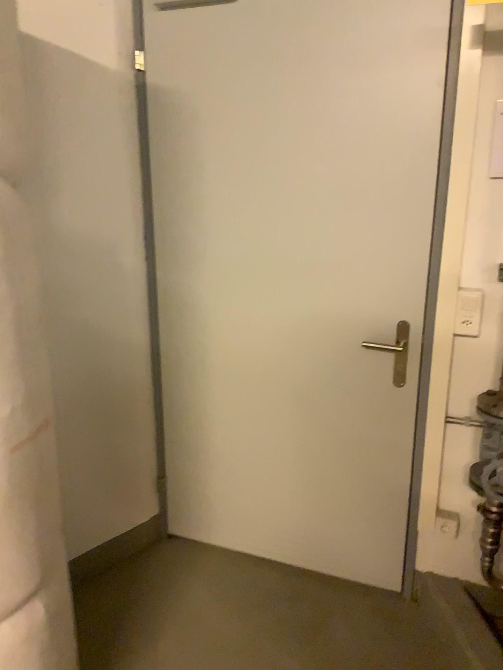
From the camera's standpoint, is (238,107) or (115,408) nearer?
(238,107)

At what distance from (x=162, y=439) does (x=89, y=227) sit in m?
0.92

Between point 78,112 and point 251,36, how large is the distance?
605 millimetres

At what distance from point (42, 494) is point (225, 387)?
96cm

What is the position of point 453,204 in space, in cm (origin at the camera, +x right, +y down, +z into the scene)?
(60, -37, 165)

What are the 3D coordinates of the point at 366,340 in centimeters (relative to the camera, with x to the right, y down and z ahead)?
(39, 4, 189)

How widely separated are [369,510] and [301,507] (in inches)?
10.3

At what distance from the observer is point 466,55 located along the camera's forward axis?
1547 millimetres

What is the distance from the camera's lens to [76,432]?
80.0 inches

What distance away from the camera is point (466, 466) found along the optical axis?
6.19ft

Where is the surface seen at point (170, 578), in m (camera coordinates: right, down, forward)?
(-0.31, 0.98, 2.19)

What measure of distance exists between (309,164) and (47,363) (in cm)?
106

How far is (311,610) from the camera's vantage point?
2.02m

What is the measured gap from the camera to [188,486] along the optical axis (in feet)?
7.64

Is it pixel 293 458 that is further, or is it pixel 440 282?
pixel 293 458

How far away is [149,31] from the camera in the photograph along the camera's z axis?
1896 mm

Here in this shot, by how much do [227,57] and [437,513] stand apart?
1698 millimetres

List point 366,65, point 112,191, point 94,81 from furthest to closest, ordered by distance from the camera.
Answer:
point 112,191
point 94,81
point 366,65

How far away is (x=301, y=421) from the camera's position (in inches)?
80.8

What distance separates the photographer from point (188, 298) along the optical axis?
6.88ft

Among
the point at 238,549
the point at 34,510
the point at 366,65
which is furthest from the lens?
the point at 238,549

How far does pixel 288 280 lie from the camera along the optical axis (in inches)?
76.1

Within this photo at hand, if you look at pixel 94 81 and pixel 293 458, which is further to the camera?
pixel 293 458
